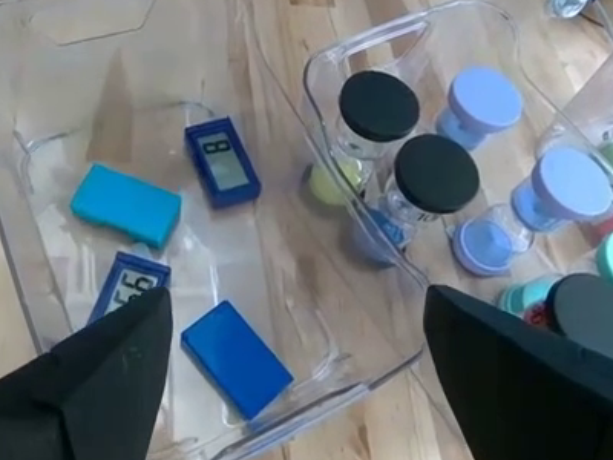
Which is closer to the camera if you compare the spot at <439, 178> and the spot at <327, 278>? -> Closer: the spot at <439, 178>
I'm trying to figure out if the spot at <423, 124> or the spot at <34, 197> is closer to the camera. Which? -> It's the spot at <34, 197>.
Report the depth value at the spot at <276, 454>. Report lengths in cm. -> 28.5 cm.
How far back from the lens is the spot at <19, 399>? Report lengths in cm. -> 5.7 cm or so.
